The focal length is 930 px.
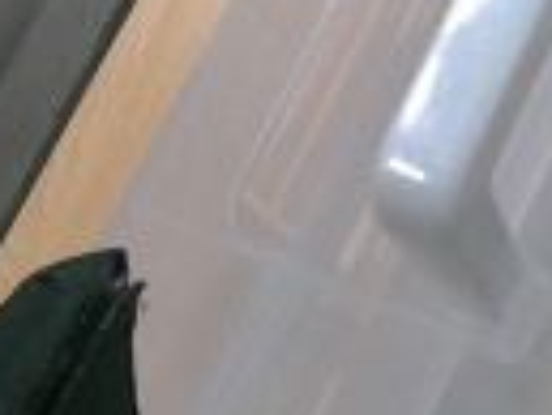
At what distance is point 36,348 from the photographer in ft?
0.27

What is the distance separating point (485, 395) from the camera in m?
0.33

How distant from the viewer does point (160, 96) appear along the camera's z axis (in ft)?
1.64

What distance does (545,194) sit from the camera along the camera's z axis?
1.153 ft

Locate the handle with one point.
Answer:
[468, 177]

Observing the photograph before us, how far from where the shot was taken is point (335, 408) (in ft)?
1.19

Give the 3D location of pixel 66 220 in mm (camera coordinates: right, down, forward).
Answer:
(-111, 7, 498)

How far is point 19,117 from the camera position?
1601mm

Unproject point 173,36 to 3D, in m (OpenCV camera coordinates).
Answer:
(-0.056, -0.093, 0.517)

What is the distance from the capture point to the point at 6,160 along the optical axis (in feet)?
5.16

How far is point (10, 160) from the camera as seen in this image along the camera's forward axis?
156.2 cm
